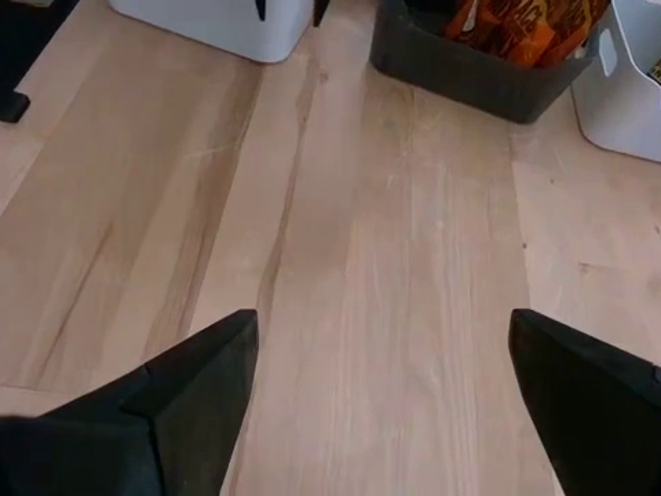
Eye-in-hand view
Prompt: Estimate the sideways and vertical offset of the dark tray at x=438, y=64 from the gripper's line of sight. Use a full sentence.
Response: For the TCP to aim directly at the dark tray at x=438, y=64, the required in-plane correction is 7.8 cm to the right and 7.2 cm up.

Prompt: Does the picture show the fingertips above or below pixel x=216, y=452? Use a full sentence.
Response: In the picture, the fingertips are above pixel x=216, y=452.

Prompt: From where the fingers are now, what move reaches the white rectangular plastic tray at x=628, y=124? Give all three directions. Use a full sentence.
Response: The fingertips will meet the white rectangular plastic tray at x=628, y=124 after a gripper-frame move of 25.2 cm to the right, 2.0 cm up and 32.5 cm forward.

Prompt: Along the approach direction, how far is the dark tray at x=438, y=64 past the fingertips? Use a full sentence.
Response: Ignoring sideways offset, the dark tray at x=438, y=64 is ahead of the fingertips along the gripper's axis by 34.5 cm.

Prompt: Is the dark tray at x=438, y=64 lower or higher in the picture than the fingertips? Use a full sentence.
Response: In the picture, the dark tray at x=438, y=64 appears higher than the fingertips.

